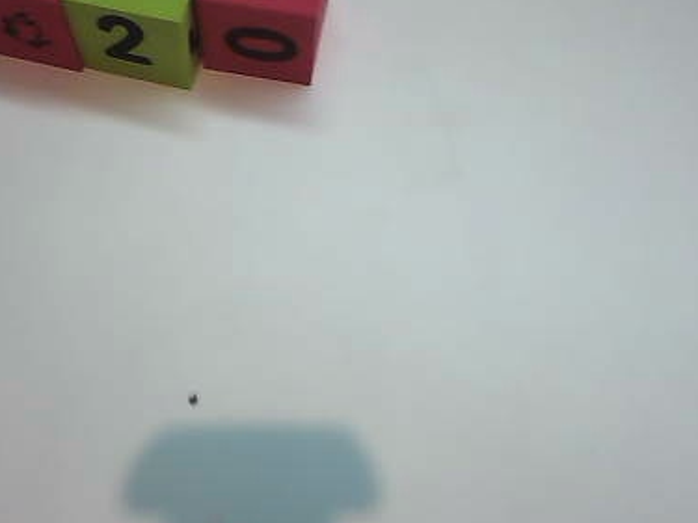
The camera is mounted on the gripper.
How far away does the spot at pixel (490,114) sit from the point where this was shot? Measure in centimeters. 38.3cm.
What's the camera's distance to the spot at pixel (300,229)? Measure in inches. 13.9in.
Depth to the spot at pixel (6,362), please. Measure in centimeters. 32.2cm.
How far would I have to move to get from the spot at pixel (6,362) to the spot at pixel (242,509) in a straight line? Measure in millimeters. 107mm.
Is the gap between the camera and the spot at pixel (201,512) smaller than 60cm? Yes.
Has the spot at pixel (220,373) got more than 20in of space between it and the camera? No.
